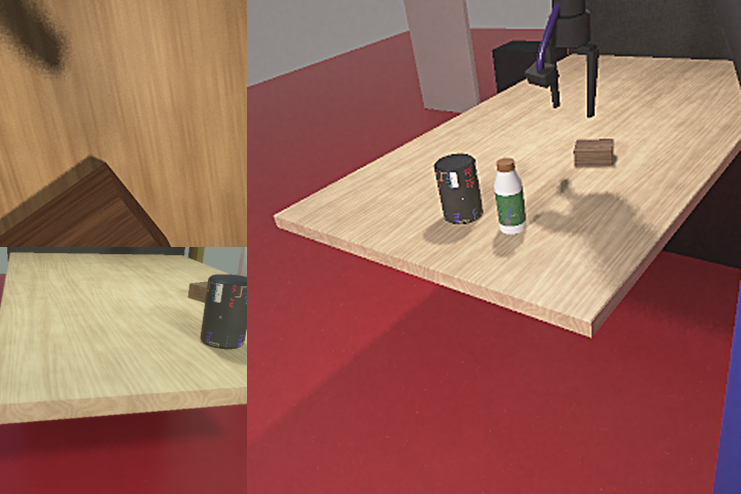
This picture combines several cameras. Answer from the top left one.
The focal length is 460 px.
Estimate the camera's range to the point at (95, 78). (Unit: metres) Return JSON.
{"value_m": 0.220}

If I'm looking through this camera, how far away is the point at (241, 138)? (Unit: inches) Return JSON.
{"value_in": 9.7}

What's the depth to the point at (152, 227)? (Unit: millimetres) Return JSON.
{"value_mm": 234}

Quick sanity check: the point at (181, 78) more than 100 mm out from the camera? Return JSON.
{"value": true}

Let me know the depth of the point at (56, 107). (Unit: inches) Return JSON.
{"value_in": 8.7}

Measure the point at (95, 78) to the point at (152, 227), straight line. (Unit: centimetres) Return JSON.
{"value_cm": 8.0}

